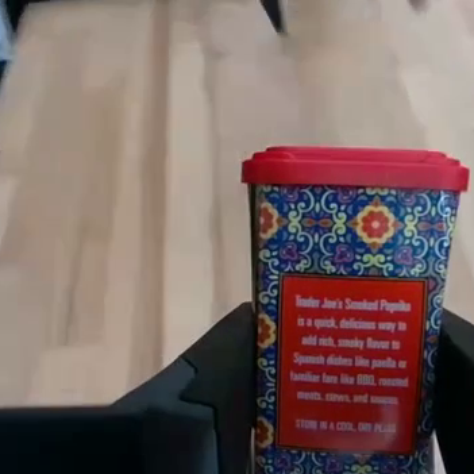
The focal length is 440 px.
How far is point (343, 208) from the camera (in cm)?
7.8
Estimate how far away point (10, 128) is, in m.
0.433
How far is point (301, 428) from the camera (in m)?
0.083
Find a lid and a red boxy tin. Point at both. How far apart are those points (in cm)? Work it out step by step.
Lid: at (293, 166), depth: about 7.8 cm
Red boxy tin: at (354, 207), depth: about 7.8 cm
Difference in the image plane: about 1.3 cm
Depth difference = 7.8 - 7.8 = 0.0 cm
Total distance = sqrt(difference in the image plane^2 + depth difference^2) = sqrt(1.3^2 + 0.0^2) = 1.3 cm
